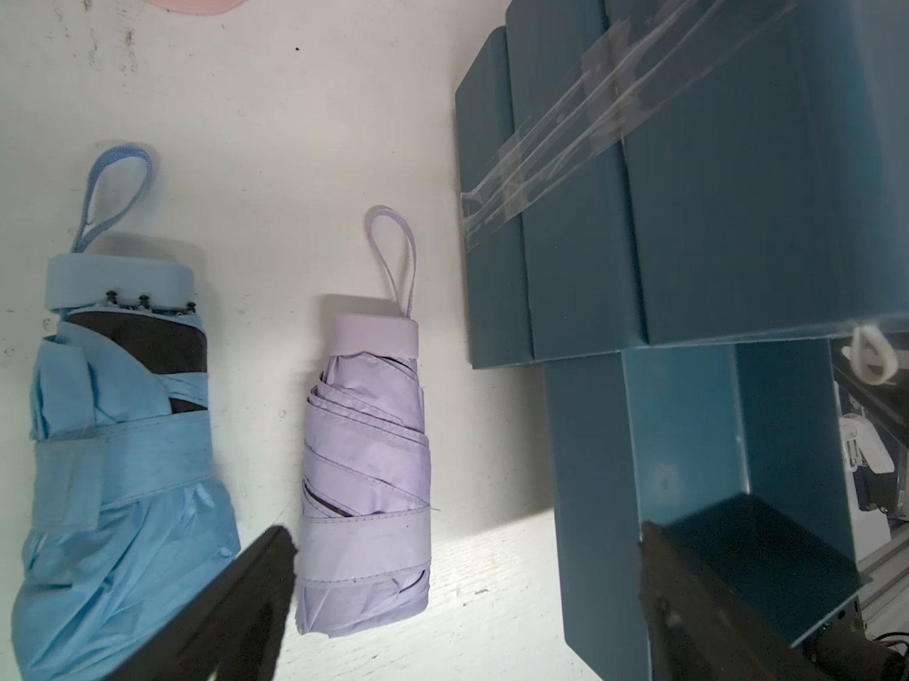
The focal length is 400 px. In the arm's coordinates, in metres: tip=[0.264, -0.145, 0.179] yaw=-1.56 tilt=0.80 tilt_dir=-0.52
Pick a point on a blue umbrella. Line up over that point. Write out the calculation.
Blue umbrella: at (134, 538)
Where the gripper would land: (355, 469)
Offset right in the picture ≈ -0.088 m
Offset up in the picture ≈ -0.017 m
Picture right, in the arm's axes = (cos(yaw), sin(yaw)) = (cos(-1.56), sin(-1.56)) = (0.011, -1.000)
Picture up, in the arm's axes = (-sin(yaw), cos(yaw)) = (1.000, 0.011)
Move = offset right · picture right + offset up · picture up = -0.088 · (0.011, -1.000) + (-0.017) · (1.000, 0.011) = (-0.018, 0.088) m
Goal = tip + move = (0.264, -0.145) + (-0.018, 0.088) = (0.246, -0.057) m
Length of the move = √((-0.018)² + 0.088²) = 0.090 m
Lined up before the move (within 0.02 m)? 0.090 ≥ 0.02, so no
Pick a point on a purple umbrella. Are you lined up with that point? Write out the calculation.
Purple umbrella: at (364, 558)
Where the gripper would land: (355, 469)
Offset right in the picture ≈ 0.007 m
Offset up in the picture ≈ -0.041 m
Picture right, in the arm's axes = (cos(yaw), sin(yaw)) = (cos(-1.56), sin(-1.56)) = (0.011, -1.000)
Picture up, in the arm's axes = (-sin(yaw), cos(yaw)) = (1.000, 0.011)
Move = offset right · picture right + offset up · picture up = 0.007 · (0.011, -1.000) + (-0.041) · (1.000, 0.011) = (-0.041, -0.007) m
Goal = tip + move = (0.264, -0.145) + (-0.041, -0.007) = (0.223, -0.152) m
Length of the move = √((-0.041)² + (-0.007)²) = 0.042 m
Lined up (within 0.02 m)? 0.042 ≥ 0.02, so no
